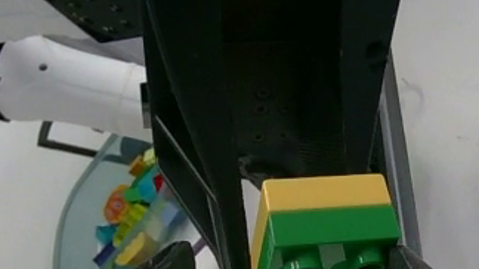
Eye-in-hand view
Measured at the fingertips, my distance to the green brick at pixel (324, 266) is 1.0cm.
